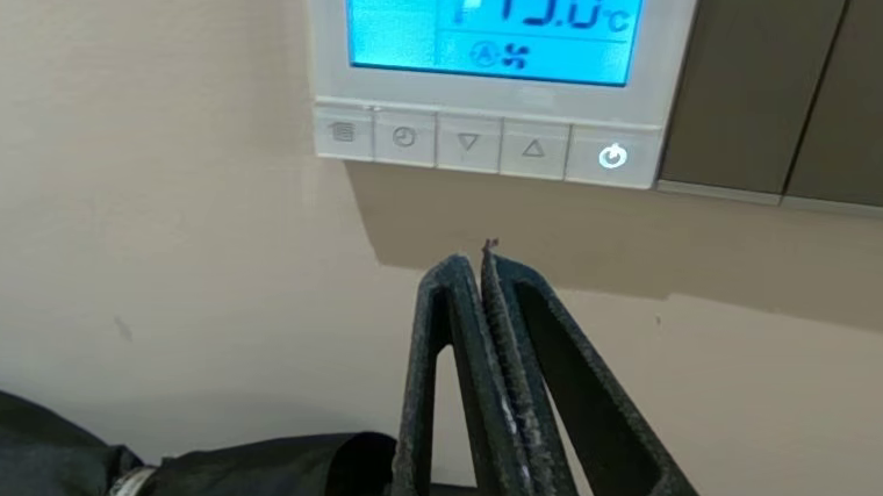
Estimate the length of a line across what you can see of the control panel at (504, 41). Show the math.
Real span ≈ 8.4 cm
Edges: (311, 41), (688, 41)
Span in the image = 688 - 311 = 377 px
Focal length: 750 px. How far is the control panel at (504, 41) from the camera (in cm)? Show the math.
Depth = focal length × real span / span in the image = 750 × 8.4 / 377 = 16.7 cm
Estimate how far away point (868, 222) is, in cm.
18.9
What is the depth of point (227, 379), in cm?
28.8
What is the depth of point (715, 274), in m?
0.210
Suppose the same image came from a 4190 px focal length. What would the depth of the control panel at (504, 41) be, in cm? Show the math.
Depth = focal length × real span / span in the image = 4190 × 8.4 / 377 = 93.4 cm
